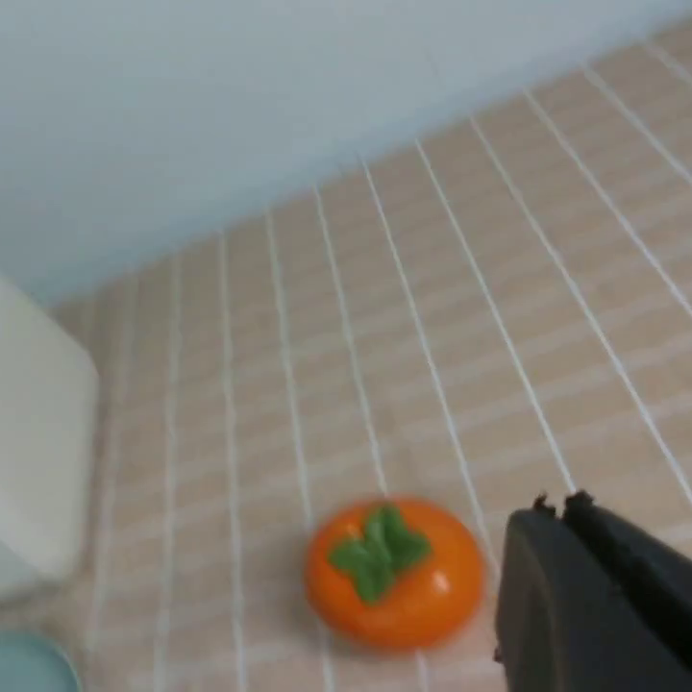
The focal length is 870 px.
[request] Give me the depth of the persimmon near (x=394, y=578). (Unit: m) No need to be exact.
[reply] 0.40 metres.
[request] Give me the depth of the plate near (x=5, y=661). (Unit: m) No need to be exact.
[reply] 0.53 metres.
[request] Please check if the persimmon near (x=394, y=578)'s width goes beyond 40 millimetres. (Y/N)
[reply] Y.
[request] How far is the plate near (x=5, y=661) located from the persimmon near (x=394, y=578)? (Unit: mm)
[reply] 262 millimetres.
